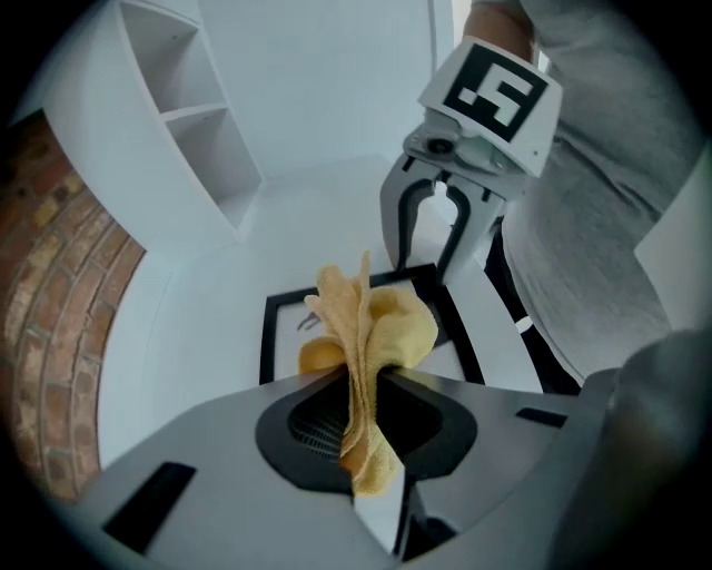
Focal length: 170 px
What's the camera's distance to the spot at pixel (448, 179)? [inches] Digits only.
4.6
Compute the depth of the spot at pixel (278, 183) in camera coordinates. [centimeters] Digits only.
39.9
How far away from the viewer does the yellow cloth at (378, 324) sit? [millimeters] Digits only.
107
